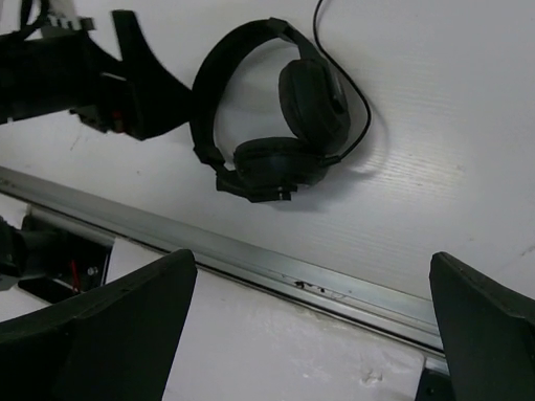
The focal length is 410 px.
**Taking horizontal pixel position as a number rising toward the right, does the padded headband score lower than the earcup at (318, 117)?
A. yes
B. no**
A. yes

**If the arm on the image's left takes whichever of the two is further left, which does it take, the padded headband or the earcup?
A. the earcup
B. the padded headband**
B. the padded headband

